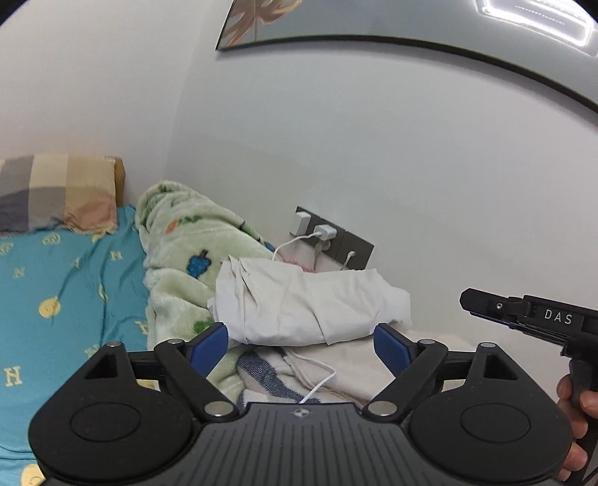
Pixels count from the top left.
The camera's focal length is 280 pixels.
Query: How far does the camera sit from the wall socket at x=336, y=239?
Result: About 74.7 cm
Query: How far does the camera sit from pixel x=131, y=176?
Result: About 123.8 cm
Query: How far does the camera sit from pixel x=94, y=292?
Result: About 58.2 cm
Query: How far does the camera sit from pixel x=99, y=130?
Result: About 98.4 cm
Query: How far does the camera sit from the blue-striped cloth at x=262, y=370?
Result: About 35.5 cm
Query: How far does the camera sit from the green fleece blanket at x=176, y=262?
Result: About 52.3 cm
